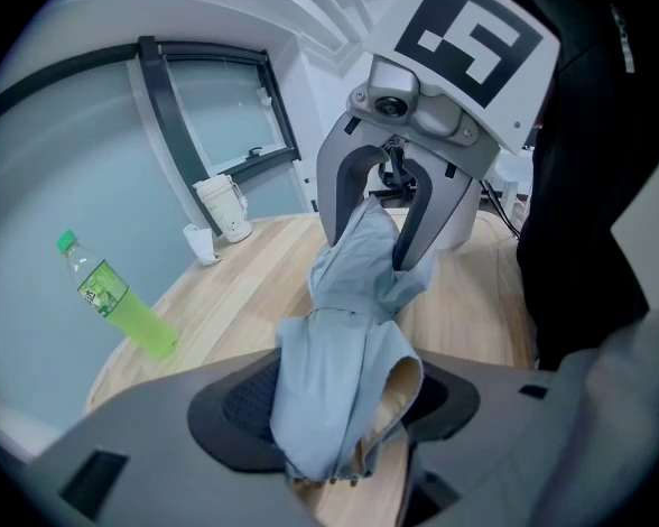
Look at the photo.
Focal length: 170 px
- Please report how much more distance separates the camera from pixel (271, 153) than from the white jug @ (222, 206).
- 25.7 inches
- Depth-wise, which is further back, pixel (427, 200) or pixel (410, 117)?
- pixel (427, 200)
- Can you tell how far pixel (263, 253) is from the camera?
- 13.7 inches
